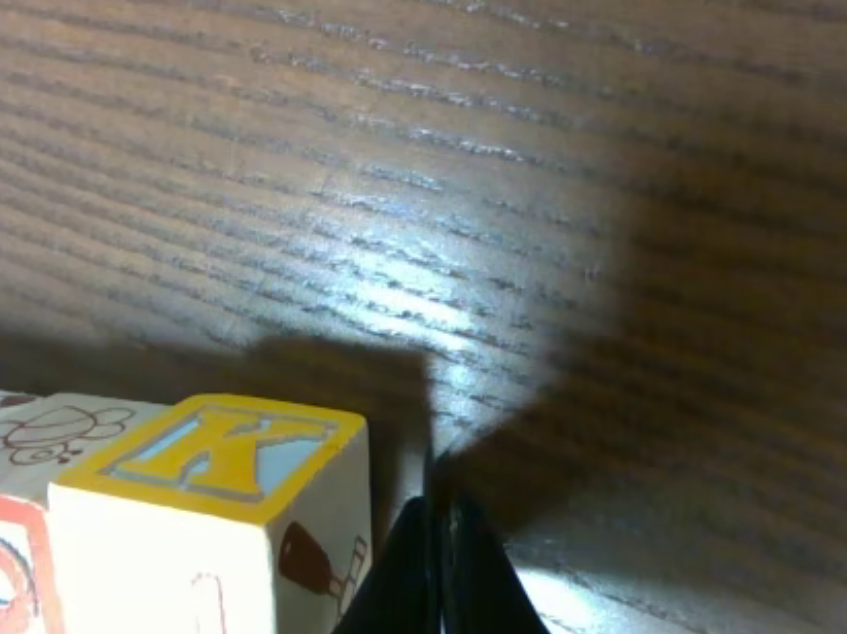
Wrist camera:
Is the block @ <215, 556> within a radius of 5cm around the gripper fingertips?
Yes
